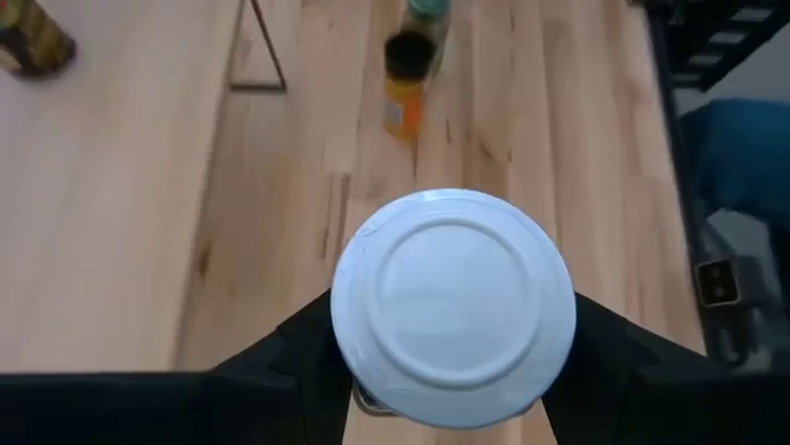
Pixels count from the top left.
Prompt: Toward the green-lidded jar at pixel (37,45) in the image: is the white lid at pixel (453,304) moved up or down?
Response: Up.

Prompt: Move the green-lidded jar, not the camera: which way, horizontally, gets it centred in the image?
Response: Right.

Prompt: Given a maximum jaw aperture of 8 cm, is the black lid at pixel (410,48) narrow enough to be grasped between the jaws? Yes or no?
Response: Yes.

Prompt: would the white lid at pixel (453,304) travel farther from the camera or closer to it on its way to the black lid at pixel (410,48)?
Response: Farther.

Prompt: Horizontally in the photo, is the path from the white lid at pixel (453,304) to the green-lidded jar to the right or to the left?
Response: Left.

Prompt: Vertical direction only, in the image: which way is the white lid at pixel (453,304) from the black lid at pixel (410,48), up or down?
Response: Down.

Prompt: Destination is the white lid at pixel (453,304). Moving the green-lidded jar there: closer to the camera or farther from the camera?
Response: Closer.

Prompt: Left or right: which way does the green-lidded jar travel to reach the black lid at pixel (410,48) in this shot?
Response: Right.

